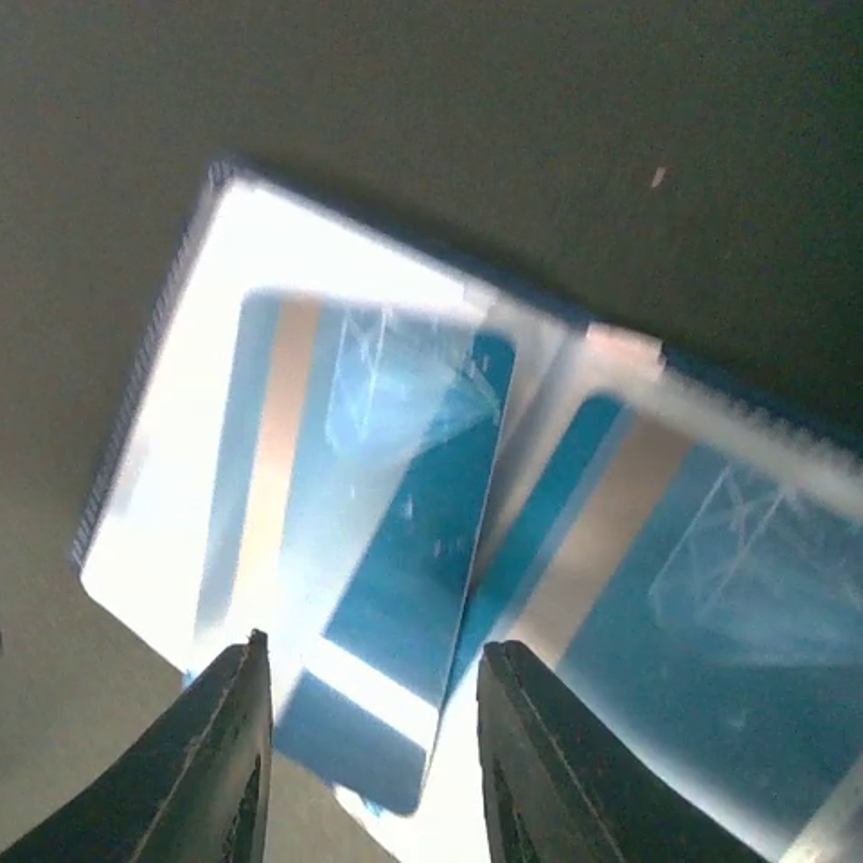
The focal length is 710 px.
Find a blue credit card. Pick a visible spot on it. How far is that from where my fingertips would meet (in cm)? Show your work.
Where the fingertips would meet: at (374, 678), depth ≈ 9.6 cm
Blue credit card: at (364, 427), depth ≈ 12.3 cm
Ahead = object depth − fingertip depth = 12.3 − 9.6 = 2.7 cm
Right of the fingertips ≈ -0.1 cm
Down from the fingertips ≈ -3.4 cm
Distance = √(ahead² + right² + down²) = √(2.7² + (-0.1)² + (-3.4)²) = 4.3 cm
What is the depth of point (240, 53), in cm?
14.7
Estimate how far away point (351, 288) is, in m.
0.125
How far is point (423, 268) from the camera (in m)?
0.120
